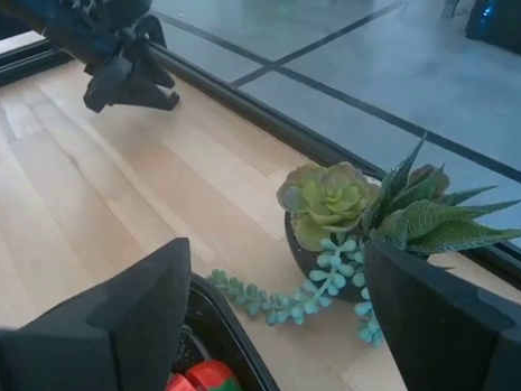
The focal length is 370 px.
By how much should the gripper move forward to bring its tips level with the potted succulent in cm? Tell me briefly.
12.5 centimeters.
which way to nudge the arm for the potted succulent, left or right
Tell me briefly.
Right.
